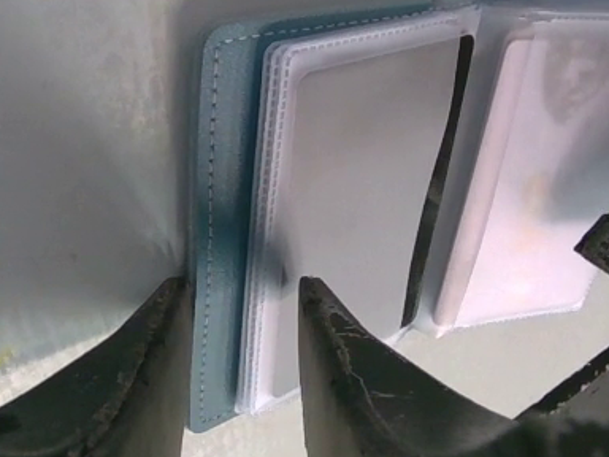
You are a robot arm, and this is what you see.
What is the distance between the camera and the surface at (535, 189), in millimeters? 189 millimeters from the camera.
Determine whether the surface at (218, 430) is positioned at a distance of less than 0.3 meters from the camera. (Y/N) Y.
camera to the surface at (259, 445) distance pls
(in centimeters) Close to 20.1 centimeters.
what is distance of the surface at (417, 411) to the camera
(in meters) Somewhere near 0.077 meters.
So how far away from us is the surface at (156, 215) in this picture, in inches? Roughly 5.4 inches.
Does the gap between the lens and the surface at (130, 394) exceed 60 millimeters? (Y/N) Y.
